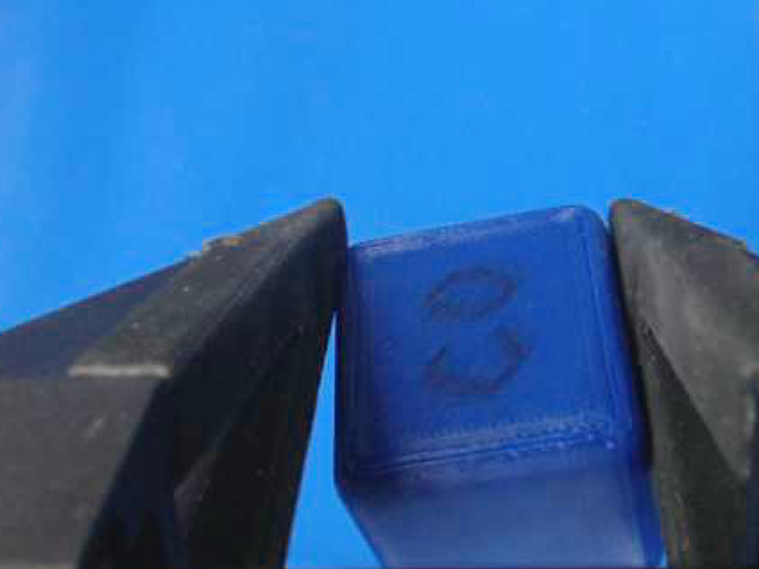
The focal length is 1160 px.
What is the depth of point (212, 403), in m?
0.105
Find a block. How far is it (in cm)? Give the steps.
Position in the image: (480, 362)
Edges: (336, 429), (633, 382)
Span in the image = √((633 − 336)² + (429 − 382)²) = 301 px
True span ≈ 3.3 cm
Depth = focal length × true span ÷ span in the image = 1160 × 3.3 ÷ 301 = 12.7 cm
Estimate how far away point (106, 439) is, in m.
0.082
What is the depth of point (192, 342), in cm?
9.9
